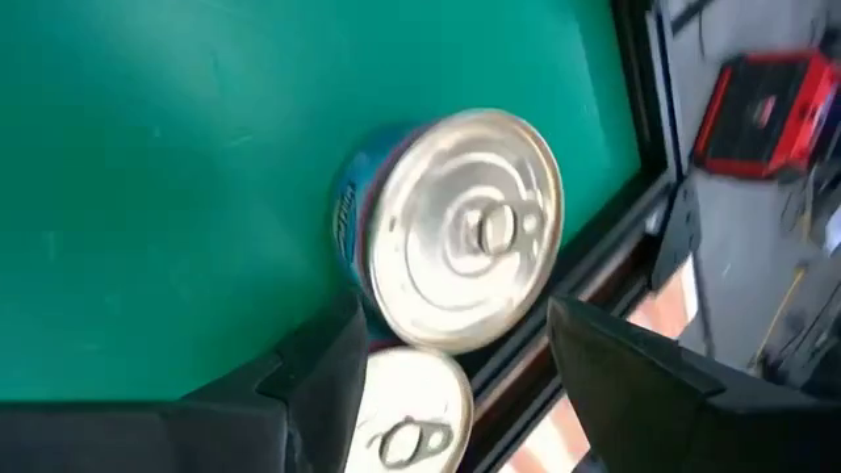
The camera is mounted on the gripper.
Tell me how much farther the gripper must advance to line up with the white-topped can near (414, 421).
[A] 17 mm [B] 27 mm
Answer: [B] 27 mm
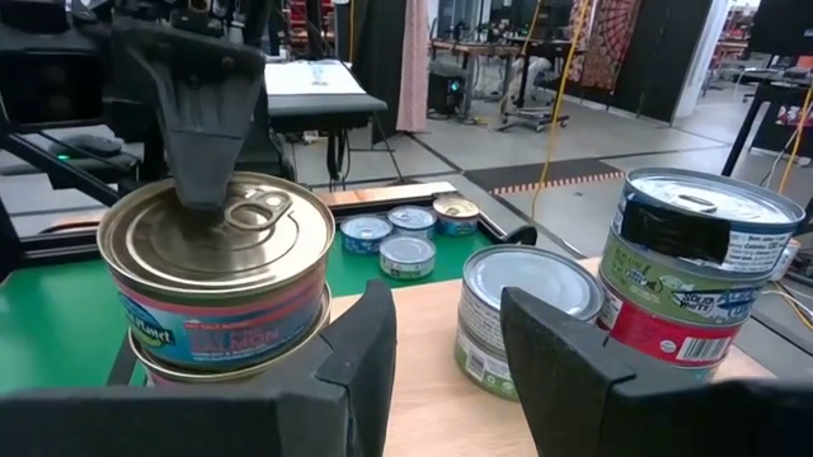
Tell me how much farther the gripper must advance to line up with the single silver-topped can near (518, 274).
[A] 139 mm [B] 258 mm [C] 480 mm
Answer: [A] 139 mm
